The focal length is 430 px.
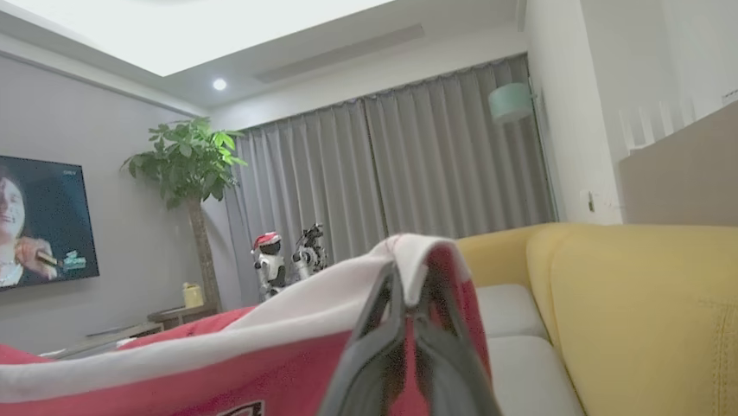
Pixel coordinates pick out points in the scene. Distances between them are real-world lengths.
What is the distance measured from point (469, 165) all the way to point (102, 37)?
9.170 feet

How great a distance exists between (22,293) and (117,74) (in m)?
1.726

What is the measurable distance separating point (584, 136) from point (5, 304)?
9.954ft

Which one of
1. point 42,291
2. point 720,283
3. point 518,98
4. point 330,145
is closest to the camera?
point 720,283

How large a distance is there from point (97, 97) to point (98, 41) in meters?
0.385

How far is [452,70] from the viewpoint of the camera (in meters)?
3.639

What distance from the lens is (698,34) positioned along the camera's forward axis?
1.266m

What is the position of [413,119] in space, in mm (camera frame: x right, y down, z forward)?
(397, -768, 3780)

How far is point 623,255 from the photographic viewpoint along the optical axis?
2.173 feet

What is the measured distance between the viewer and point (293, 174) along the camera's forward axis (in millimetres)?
4125

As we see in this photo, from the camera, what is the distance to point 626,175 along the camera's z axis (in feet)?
4.640

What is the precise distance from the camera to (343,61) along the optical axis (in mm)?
3851

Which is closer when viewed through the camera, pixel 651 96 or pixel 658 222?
pixel 658 222

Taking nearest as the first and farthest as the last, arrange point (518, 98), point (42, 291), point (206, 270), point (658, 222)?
1. point (658, 222)
2. point (42, 291)
3. point (518, 98)
4. point (206, 270)

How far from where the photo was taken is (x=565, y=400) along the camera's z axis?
877 mm

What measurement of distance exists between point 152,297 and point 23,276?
912 mm

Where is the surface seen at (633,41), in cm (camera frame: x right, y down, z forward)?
(97.5, -61.6, 152.3)

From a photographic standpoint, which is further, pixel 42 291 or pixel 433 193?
pixel 433 193

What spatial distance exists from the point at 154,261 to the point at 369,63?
238.2cm

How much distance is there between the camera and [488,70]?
3.610 metres

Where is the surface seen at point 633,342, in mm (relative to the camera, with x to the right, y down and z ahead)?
(299, 151, 445)

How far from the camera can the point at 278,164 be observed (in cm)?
417.4

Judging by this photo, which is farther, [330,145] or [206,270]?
[330,145]
